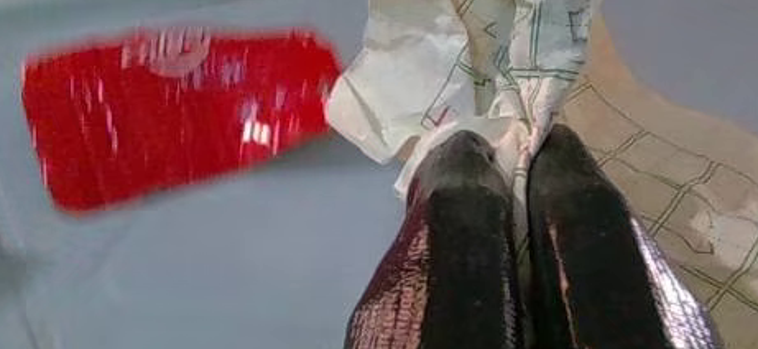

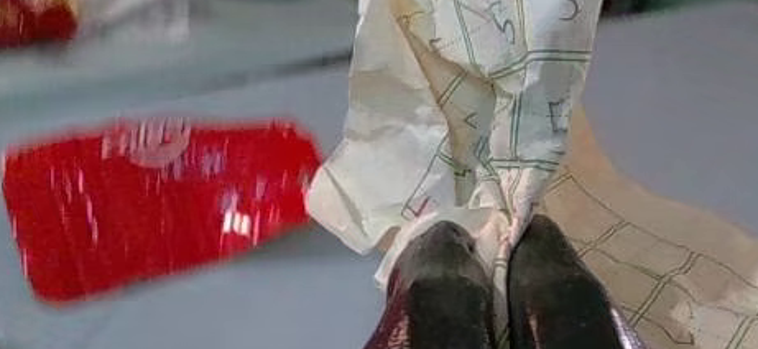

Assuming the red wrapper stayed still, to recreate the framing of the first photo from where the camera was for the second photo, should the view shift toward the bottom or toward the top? toward the bottom
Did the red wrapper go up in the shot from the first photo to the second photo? no
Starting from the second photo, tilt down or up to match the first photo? down
